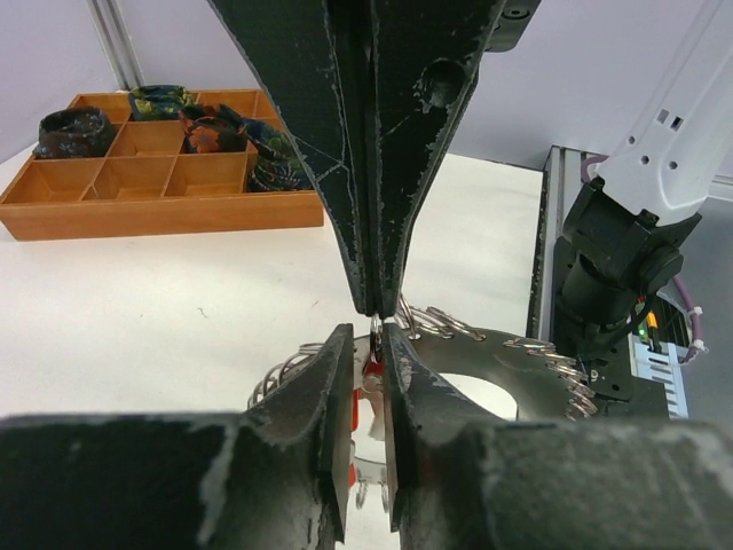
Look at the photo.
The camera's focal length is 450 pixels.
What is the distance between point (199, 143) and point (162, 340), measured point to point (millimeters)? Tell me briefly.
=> roughly 251 millimeters
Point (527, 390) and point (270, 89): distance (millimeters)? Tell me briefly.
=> They're about 140 millimeters apart.
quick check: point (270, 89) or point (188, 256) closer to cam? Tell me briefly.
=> The nearer one is point (270, 89).
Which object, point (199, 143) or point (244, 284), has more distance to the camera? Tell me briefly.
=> Point (199, 143) lies farther out.
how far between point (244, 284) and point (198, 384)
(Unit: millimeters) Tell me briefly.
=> Around 118 millimeters, point to point.
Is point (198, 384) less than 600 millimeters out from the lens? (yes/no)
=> yes
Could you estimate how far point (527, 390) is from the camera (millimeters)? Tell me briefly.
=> Roughly 169 millimeters from the viewpoint.
